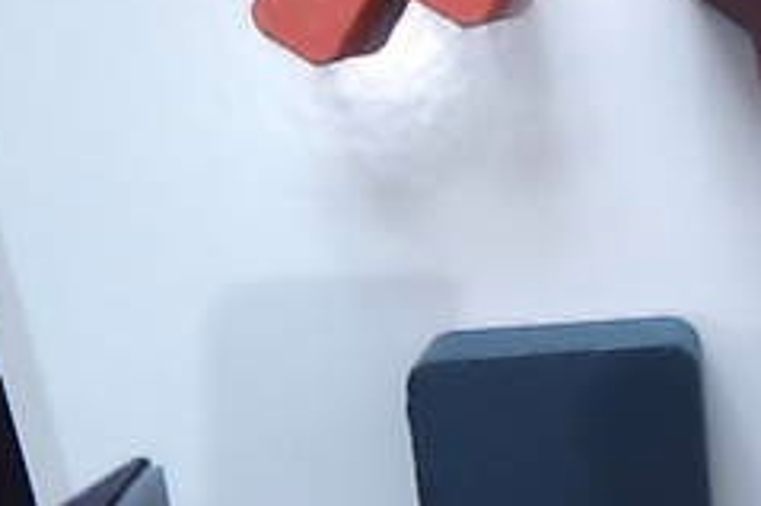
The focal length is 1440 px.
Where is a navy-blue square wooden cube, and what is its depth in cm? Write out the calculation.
Location: (558, 437)
Opposite edges: (417, 486), (706, 466)
Apparent size = sqrt((706 - 417)^2 + (486 - 466)^2) = 290 px
True size ≈ 3.3 cm
Distance from the camera = focal length * true size / apparent size = 1440 * 3.3 / 290 = 16.4 cm
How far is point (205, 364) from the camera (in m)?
0.183
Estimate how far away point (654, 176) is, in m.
0.173
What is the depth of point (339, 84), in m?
0.174
